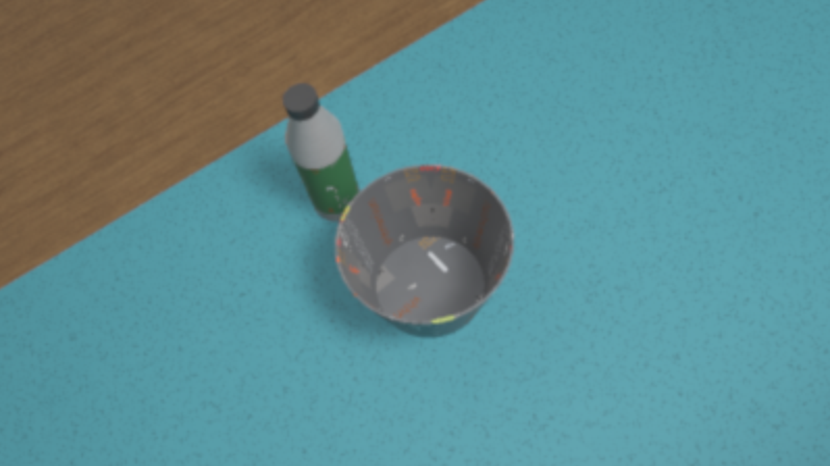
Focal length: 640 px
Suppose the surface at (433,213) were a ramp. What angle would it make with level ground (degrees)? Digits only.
78
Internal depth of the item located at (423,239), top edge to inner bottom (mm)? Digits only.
97
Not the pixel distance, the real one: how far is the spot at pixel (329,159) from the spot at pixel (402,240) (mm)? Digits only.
119
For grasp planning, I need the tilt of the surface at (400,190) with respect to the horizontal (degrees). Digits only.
78
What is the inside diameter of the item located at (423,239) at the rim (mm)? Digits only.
148
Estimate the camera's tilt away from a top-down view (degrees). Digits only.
28
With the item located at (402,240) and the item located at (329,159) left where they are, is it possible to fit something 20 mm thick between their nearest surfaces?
Yes
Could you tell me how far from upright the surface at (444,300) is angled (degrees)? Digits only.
90
